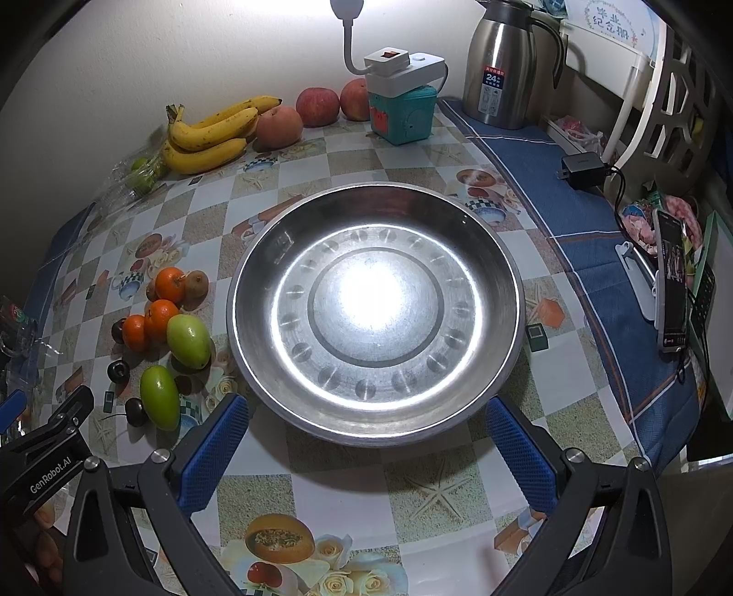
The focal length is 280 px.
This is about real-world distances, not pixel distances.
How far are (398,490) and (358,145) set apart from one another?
0.406 metres

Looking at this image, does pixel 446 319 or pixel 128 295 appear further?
pixel 128 295

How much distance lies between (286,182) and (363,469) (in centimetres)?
32.2

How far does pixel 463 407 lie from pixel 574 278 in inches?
7.85

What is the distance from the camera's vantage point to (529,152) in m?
0.343

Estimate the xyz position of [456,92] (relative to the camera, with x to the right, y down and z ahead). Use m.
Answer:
(0.191, -0.465, 0.426)

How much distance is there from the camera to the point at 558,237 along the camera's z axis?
10.19 inches

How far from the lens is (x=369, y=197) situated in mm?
260

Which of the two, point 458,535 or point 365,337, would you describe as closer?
point 458,535

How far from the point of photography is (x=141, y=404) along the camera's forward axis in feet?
0.607

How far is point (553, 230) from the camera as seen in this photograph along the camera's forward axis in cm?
26.4

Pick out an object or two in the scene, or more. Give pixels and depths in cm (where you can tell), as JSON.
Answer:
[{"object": "steel flask", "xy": [504, 64]}, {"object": "phone", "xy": [671, 284]}, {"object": "lamp", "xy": [402, 115], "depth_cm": 29.8}, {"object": "empty steel bowl", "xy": [257, 257], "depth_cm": 23.0}, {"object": "charger", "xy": [583, 171], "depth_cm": 27.3}]

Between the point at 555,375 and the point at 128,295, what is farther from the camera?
the point at 128,295

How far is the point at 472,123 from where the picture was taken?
38.4 centimetres

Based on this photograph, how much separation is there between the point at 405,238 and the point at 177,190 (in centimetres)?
36.6

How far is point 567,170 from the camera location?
0.294 m

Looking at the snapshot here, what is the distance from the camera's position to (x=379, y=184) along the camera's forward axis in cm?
25.4

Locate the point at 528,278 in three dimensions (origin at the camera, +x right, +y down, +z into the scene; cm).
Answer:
(15.7, -3.5, 23.6)
